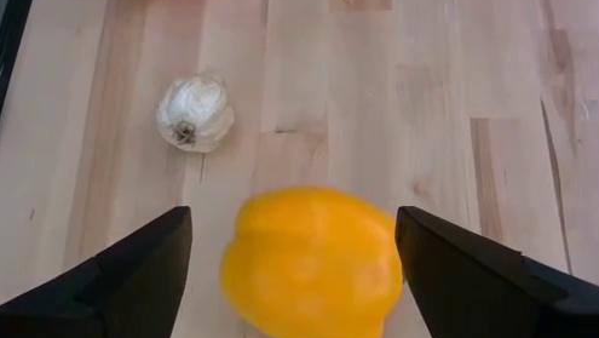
The yellow pepper at pixel (311, 267) is at a depth of 163 mm.
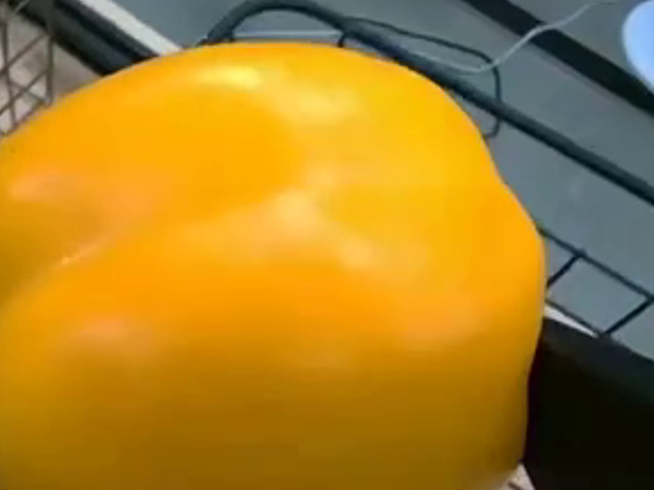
The yellow pepper at pixel (247, 311) is at a depth of 81 mm.
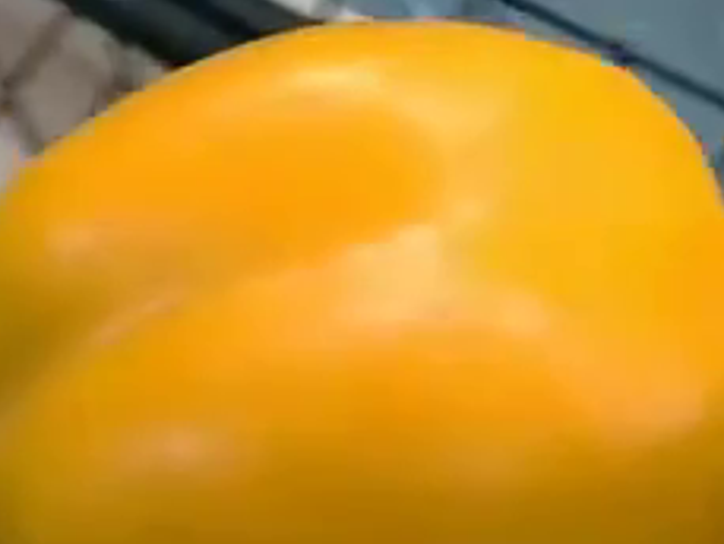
The plump yellow toy pepper at pixel (374, 396) is at a depth of 82 mm.
